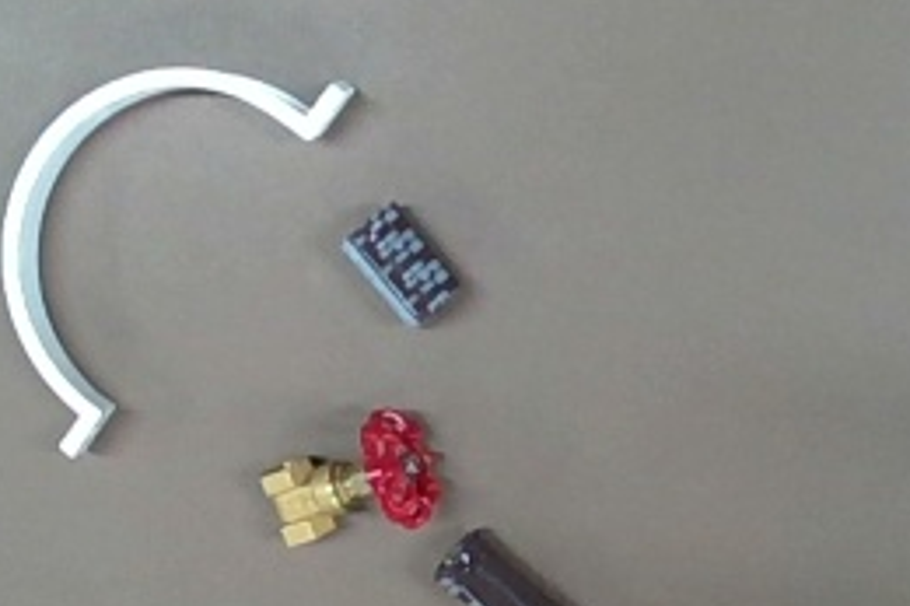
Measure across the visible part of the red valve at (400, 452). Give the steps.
Actual span ≈ 4.8 cm
Opposite edges: (400, 411), (400, 523)
Span in pixels = 523 - 411 = 112 px
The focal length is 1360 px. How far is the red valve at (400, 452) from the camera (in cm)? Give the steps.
Distance from the camera = focal length · actual span / span in pixels = 1360 · 4.8 / 112 = 58.3 cm
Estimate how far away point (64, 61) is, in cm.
58.5
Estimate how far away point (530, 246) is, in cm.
58.7
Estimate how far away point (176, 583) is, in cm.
62.5
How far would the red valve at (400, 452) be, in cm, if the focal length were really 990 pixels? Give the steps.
Distance from the camera = focal length · actual span / span in pixels = 990 · 4.8 / 112 = 42.4 cm
